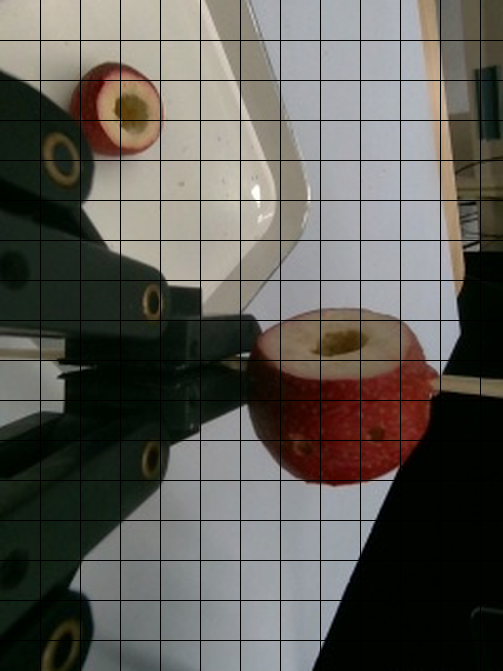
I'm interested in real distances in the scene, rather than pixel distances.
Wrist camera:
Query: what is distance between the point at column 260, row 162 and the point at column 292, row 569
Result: About 0.282 m
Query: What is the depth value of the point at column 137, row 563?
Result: About 0.220 m
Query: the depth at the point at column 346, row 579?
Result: About 0.422 m
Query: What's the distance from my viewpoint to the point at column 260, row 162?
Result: About 0.233 m
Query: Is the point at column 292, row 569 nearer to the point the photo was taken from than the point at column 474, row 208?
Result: Yes
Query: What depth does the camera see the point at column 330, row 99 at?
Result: About 0.274 m
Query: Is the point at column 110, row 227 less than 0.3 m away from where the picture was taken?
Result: Yes
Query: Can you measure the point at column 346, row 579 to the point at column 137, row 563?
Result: About 0.270 m
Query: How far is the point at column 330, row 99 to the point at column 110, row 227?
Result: About 0.179 m
